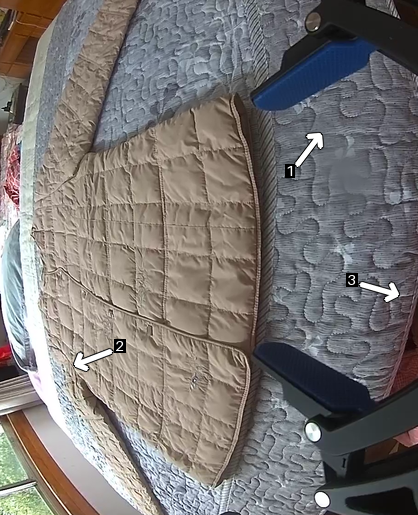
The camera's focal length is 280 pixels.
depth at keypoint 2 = 0.513 metres.
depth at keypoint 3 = 0.187 metres.
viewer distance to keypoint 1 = 0.207 metres.
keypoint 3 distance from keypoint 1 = 0.143 metres.
